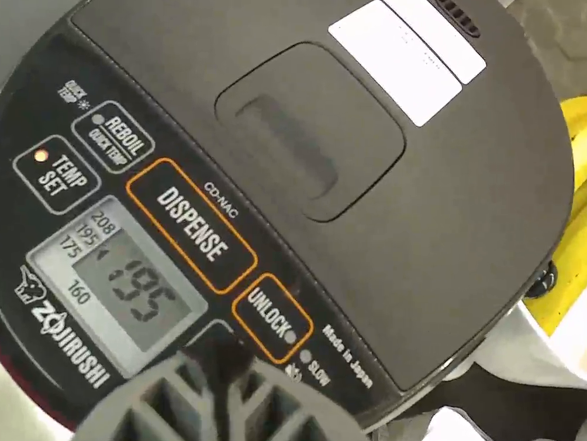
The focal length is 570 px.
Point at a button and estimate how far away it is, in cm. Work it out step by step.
Pixel: (264, 308)
Edges: (247, 288), (297, 347)
Size in the image = sqrt((297 - 247)**2 + (347 - 288)**2) = 77 px
Actual size ~ 2.3 cm
Distance from the camera = focal length * actual size / size in the image = 570 * 2.3 / 77 = 17.0 cm
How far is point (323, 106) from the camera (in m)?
0.201
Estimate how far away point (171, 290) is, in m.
0.161
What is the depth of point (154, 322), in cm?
15.7
